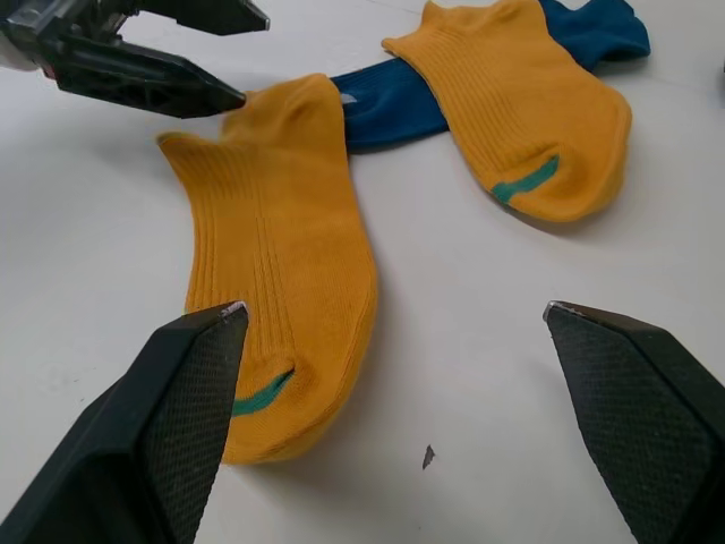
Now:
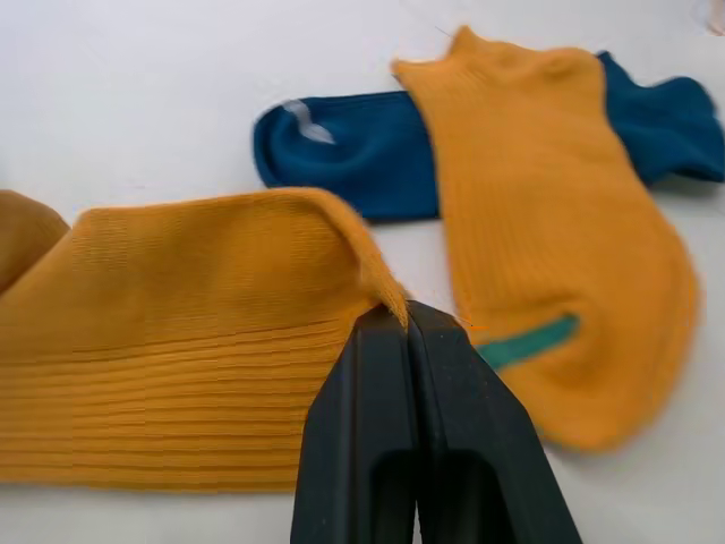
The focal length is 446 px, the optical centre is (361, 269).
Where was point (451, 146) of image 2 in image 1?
[442, 82]
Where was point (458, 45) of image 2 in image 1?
[426, 17]
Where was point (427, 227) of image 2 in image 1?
[440, 136]
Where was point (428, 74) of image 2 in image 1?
[411, 41]
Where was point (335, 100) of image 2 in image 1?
[349, 75]
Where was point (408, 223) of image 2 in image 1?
[426, 138]
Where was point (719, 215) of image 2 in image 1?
[648, 79]
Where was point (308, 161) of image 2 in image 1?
[345, 115]
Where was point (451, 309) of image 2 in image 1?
[472, 177]
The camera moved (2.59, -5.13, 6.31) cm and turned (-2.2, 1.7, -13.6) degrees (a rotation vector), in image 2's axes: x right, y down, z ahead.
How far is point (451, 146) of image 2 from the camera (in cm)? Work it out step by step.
Match in image 1: (442, 82)
Lens distortion: small
Without the rotation = (442, 82) rotated by (2.2, -1.7, 13.6) degrees = (474, 86)
Disparity in y = 86 - 146 = -60 px
Pixels from centre = 86 - 269 = -183 px
Depth = (focal length · move down - pixels from centre · move ahead) / disparity = (446 · (-5.13) - (-183) · 6.31) / (-60) = (-2287.98 - (-1154.73)) / (-60) = -1133.25 / (-60) = 18.9 cm
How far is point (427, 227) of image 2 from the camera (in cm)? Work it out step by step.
Match in image 1: (440, 136)
Lens distortion: small
Without the rotation = (440, 136) rotated by (2.2, -1.7, 13.6) degrees = (459, 139)
Disparity in y = 139 - 227 = -88 px
Pixels from centre = 139 - 269 = -130 px
Depth = (focal length · move down - pixels from centre · move ahead) / disparity = (446 · (-5.13) - (-130) · 6.31) / (-88) = (-2287.98 - (-820.3)) / (-88) = -1467.68 / (-88) = 16.7 cm
